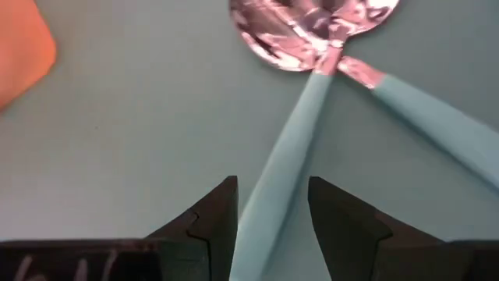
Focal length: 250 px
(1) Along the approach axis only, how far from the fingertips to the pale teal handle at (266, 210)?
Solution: 6 millimeters
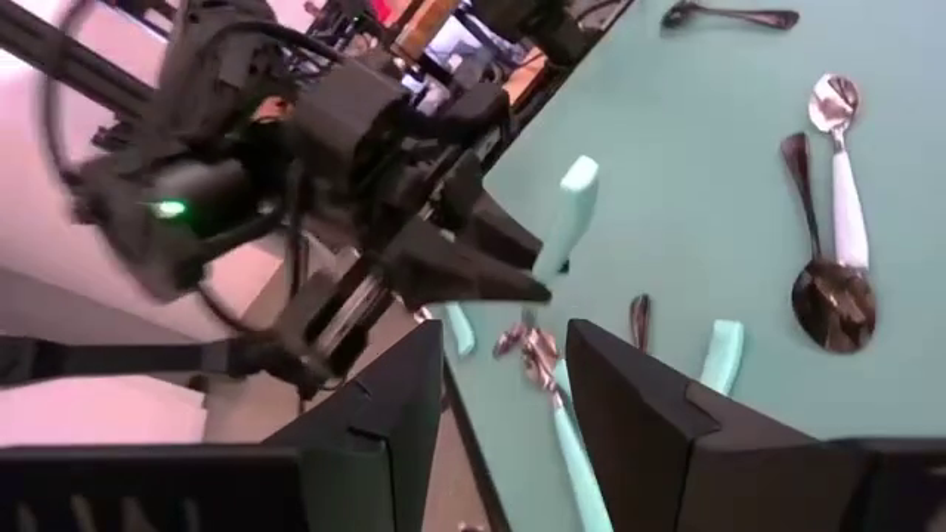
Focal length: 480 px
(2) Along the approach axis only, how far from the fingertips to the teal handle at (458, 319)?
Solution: 393 millimeters
